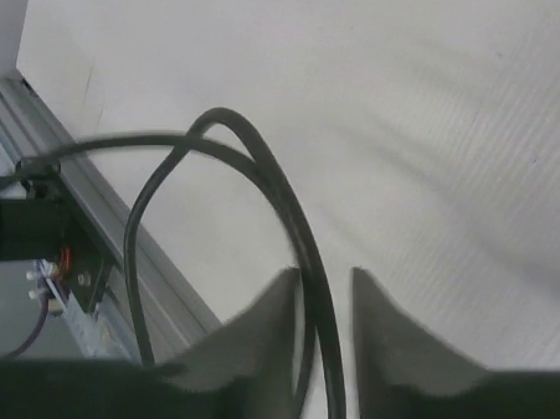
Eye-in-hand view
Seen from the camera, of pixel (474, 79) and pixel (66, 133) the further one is pixel (66, 133).
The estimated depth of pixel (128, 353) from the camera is 42.5cm.
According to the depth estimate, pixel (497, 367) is 20.1cm from the camera.
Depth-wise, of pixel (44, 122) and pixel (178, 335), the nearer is pixel (178, 335).
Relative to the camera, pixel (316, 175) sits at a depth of 28.1cm.
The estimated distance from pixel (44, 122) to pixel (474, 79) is 51.5cm.
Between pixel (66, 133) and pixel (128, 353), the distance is 25.1cm.
